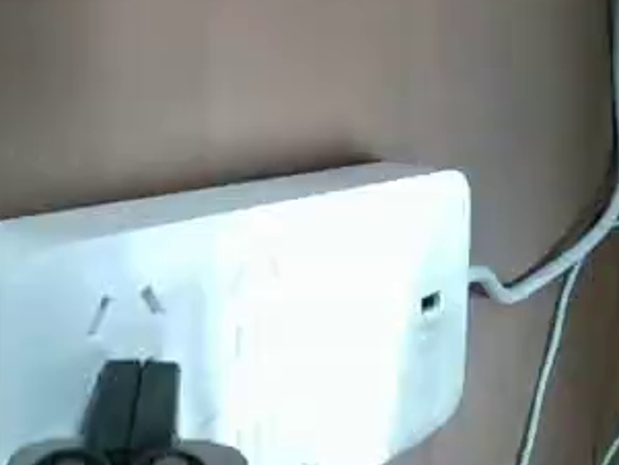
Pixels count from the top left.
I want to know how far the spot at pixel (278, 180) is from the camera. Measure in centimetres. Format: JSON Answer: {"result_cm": 23.2}
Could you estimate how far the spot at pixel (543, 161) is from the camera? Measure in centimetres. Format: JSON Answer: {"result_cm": 41.5}
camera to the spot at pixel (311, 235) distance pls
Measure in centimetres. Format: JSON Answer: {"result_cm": 21.0}
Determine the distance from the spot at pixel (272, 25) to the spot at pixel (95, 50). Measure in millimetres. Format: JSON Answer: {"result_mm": 67}
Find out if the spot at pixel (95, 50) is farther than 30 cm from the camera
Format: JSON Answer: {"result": false}
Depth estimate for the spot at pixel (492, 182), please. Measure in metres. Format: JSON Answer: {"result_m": 0.368}
